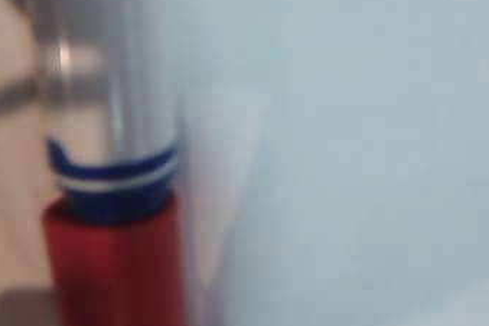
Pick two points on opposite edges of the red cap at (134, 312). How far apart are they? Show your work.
True size ≈ 1.5 cm
Edges: (62, 318), (183, 309)
Size in the image = √((183 − 62)² + (318 − 309)²) = 121 px
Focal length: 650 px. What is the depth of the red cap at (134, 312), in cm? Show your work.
Depth = focal length × true size / size in the image = 650 × 1.5 / 121 = 8.1 cm
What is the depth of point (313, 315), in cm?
9.3
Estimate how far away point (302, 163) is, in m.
0.084
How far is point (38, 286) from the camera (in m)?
0.093
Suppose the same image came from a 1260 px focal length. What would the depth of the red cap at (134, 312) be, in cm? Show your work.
Depth = focal length × true size / size in the image = 1260 × 1.5 / 121 = 15.6 cm
